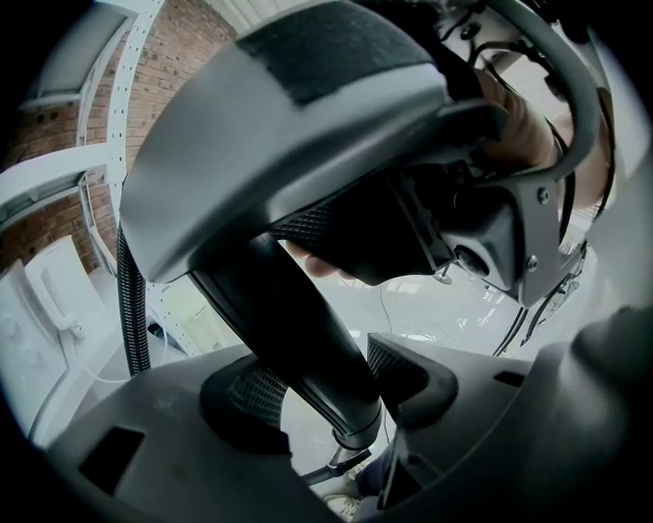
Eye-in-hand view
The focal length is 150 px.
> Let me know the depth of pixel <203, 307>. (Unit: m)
0.608 m.
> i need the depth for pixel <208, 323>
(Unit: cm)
Roughly 66.0 cm.
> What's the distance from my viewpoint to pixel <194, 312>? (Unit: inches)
Depth: 21.0 in.
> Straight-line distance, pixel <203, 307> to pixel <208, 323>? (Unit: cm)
roughly 11.9 cm
